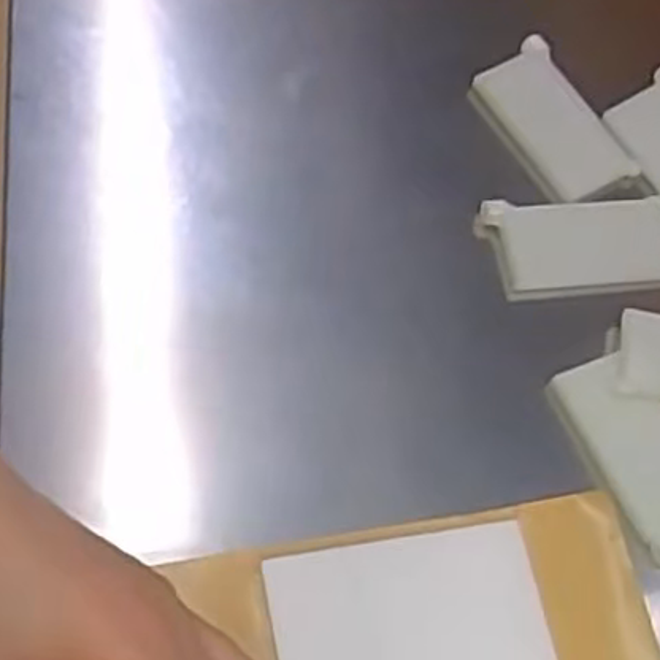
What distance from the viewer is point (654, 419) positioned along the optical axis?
1.348ft

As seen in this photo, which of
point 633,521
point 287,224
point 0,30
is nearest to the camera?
point 633,521

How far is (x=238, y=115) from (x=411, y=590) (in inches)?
8.47

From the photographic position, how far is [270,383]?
410 mm

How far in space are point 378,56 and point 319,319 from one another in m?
0.137

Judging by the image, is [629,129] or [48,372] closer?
[48,372]

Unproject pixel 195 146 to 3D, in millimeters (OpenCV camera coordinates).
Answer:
(-57, -77, 449)

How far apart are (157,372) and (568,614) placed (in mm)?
178

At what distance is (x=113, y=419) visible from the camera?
394 millimetres

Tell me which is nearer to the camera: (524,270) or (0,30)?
(524,270)

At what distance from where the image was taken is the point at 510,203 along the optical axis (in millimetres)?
447

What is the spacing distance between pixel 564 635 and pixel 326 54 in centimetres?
27.0

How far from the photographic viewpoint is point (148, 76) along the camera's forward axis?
0.460 m

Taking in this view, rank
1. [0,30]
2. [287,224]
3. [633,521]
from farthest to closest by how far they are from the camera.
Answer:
[0,30]
[287,224]
[633,521]

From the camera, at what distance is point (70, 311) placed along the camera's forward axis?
0.411m

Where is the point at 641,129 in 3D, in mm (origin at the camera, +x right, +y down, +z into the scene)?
(136, -87, 474)

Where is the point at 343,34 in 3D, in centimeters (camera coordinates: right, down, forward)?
(0.6, -13.5, 49.3)

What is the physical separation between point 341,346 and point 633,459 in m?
0.120

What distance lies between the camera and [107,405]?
1.299 ft

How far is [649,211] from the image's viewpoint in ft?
1.498

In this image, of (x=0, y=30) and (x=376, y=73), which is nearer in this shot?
(x=376, y=73)

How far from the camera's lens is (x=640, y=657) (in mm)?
375

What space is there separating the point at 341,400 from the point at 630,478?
11.3cm
